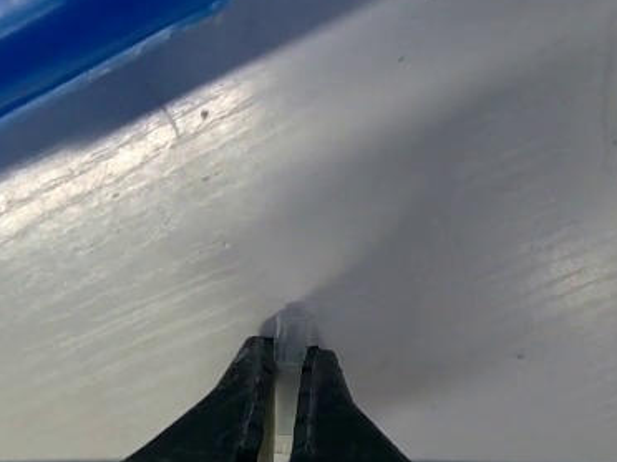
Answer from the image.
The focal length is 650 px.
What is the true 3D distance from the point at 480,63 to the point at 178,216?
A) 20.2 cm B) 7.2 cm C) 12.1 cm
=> B
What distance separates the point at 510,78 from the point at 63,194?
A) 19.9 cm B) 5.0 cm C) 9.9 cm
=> C
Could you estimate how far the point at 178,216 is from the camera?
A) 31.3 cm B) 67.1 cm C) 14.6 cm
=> C
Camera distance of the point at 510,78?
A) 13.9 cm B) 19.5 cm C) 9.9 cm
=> A
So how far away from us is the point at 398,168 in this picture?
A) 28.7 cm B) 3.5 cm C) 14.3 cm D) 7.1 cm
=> C
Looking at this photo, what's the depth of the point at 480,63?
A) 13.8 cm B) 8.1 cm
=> A
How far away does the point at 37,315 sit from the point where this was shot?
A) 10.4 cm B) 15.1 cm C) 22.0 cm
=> B
